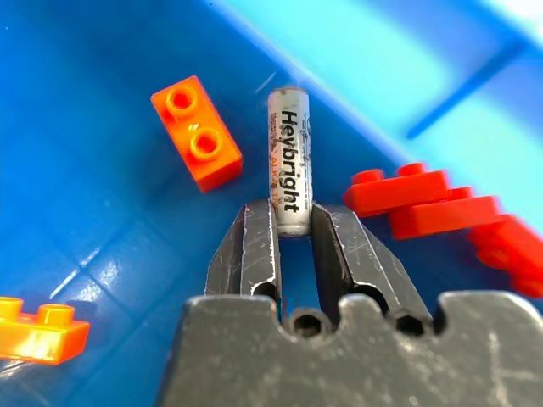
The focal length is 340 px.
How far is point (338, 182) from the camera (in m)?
0.115
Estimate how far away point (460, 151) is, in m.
0.119
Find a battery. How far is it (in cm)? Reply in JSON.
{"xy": [288, 161], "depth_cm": 10.2}
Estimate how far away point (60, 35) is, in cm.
12.3
